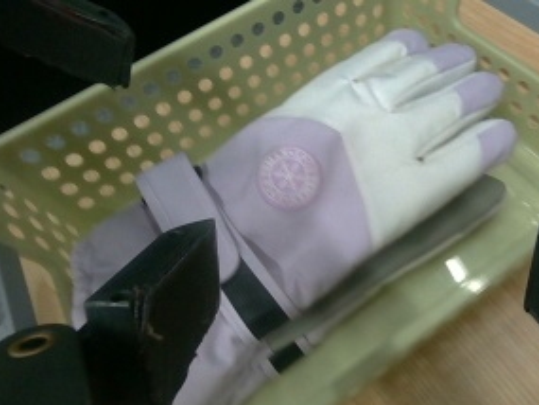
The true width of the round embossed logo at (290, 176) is three centimetres.
